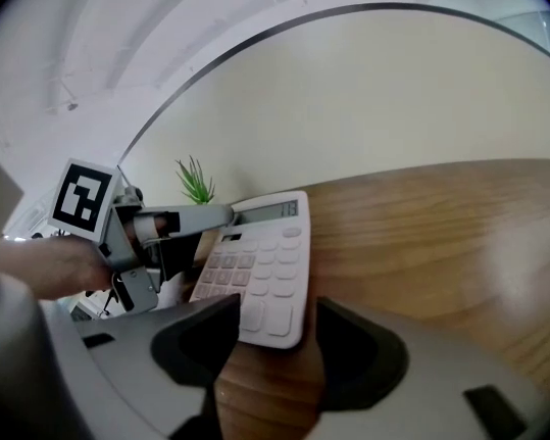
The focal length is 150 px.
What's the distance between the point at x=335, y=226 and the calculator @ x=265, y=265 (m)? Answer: around 0.094 meters
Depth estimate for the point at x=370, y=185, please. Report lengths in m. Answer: around 0.207 meters
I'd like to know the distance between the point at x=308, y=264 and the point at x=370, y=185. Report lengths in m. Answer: around 0.170 meters
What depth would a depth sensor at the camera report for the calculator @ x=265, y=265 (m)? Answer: around 0.133 meters
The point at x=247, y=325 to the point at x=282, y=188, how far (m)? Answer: around 0.243 meters
